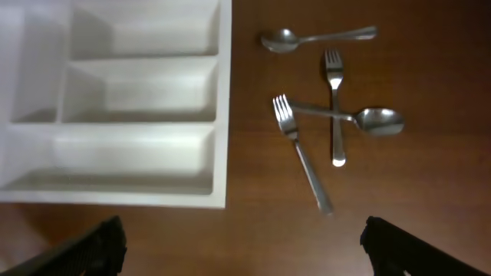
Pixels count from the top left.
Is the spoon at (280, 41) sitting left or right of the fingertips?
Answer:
right
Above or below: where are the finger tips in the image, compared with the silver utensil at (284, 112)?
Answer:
below
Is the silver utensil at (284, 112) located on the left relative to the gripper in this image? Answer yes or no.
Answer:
no
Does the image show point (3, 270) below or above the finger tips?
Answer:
below
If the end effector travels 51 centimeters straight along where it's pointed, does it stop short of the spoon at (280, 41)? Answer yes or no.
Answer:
no
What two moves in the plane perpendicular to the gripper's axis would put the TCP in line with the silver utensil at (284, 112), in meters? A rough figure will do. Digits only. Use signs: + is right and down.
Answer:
0.06, 0.06
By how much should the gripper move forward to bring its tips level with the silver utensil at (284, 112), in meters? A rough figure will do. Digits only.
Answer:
0.30
